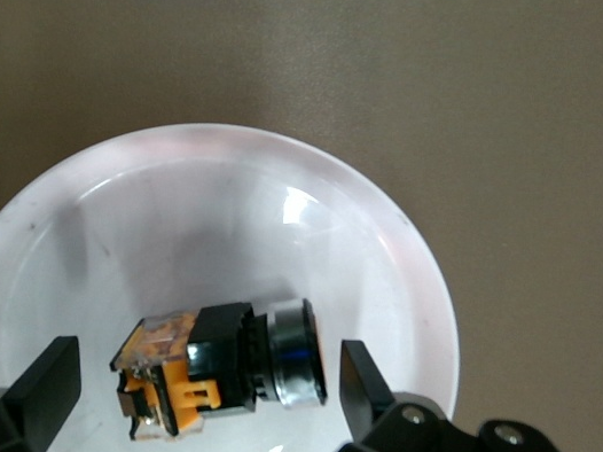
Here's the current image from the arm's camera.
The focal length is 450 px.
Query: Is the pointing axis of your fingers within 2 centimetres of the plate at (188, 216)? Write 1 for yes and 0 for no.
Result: 0
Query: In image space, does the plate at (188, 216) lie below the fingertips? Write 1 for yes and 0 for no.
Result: 0.
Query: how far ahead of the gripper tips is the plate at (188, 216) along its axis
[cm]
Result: Around 0.7 centimetres to go.
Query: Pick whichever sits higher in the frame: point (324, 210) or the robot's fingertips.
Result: In the frame, point (324, 210) appears higher than the robot's fingertips.
